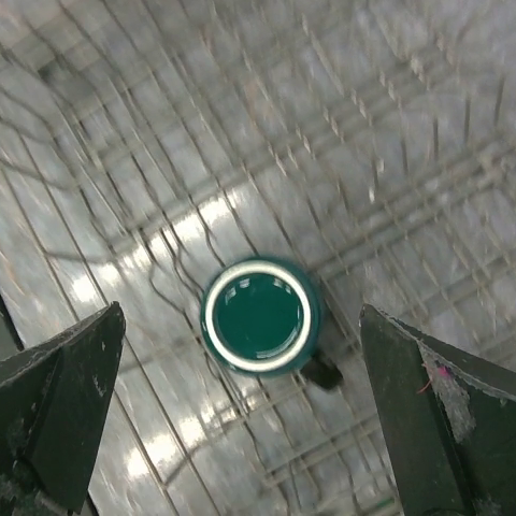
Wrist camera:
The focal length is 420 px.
Input: Would the dark green glazed mug make it through a 7.3 inches-wide passage?
Output: yes
